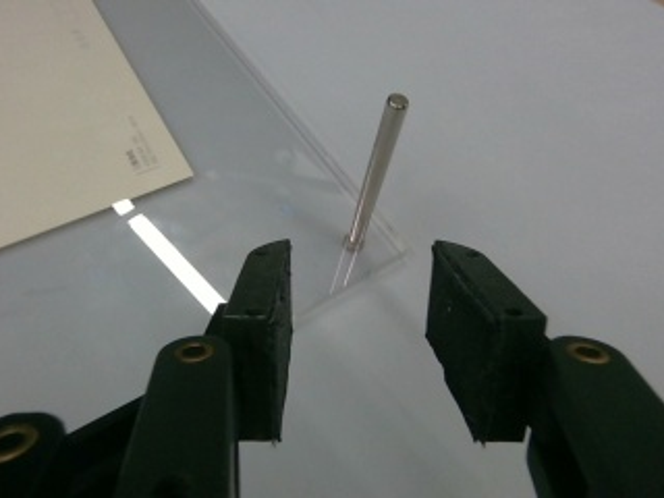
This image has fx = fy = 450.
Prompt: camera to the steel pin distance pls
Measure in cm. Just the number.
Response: 13.4

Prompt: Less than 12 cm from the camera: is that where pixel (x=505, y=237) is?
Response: no

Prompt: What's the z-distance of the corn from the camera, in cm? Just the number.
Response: no corn in this image

